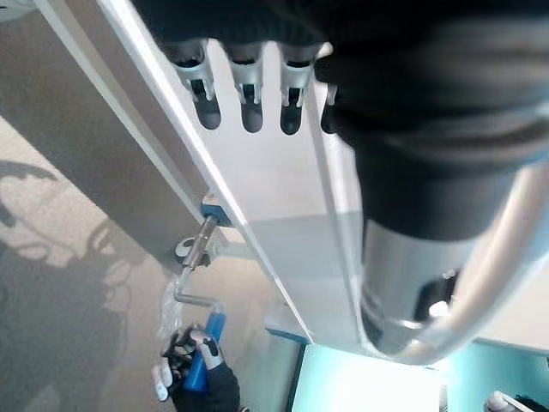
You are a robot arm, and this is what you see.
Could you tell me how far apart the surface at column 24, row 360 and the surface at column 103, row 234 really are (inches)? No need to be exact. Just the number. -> 12
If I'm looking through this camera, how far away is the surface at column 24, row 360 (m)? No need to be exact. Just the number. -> 0.55
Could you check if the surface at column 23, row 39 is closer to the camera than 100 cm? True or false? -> true
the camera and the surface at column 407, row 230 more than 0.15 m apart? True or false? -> false
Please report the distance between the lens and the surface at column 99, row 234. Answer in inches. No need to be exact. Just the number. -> 26
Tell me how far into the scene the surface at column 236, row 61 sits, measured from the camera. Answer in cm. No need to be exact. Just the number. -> 13
